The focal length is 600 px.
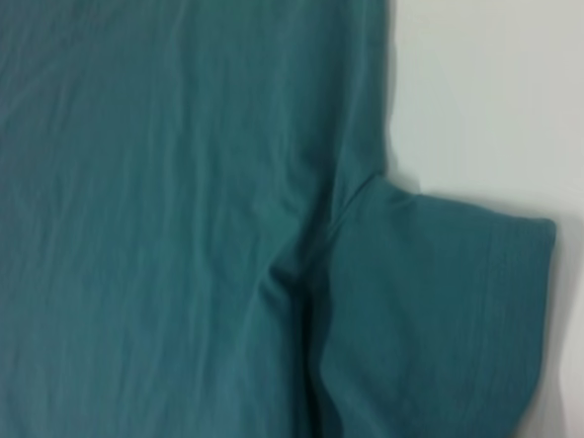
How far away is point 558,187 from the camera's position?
8.28 inches

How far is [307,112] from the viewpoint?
0.939 feet

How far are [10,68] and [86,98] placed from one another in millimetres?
134

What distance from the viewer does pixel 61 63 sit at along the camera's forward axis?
17.83 inches

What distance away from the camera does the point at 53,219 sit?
0.39 m

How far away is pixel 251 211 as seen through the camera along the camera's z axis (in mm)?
288

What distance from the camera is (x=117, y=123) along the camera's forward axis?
1.258 ft

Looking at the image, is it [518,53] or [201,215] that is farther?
[201,215]

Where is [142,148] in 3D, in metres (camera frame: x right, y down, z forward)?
(-0.088, -0.042, 0.359)

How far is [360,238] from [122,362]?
149mm

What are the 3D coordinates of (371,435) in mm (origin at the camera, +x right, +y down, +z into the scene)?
(29, 80, 220)

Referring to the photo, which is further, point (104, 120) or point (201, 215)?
point (104, 120)

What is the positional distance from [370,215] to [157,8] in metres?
0.23

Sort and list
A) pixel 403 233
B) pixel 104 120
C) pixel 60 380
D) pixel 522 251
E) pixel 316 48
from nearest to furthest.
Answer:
pixel 522 251 → pixel 403 233 → pixel 316 48 → pixel 60 380 → pixel 104 120

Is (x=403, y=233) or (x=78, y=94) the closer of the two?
(x=403, y=233)

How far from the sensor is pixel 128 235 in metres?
0.34

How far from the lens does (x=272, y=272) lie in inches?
10.15

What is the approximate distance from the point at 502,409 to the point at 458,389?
0.051ft

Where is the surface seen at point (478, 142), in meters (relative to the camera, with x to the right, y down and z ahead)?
(0.073, -0.030, 0.233)

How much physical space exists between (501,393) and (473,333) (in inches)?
0.84

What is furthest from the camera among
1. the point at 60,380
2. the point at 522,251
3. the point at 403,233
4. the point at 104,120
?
the point at 104,120

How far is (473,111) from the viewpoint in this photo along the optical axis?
238 mm

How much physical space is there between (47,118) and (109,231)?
0.447ft
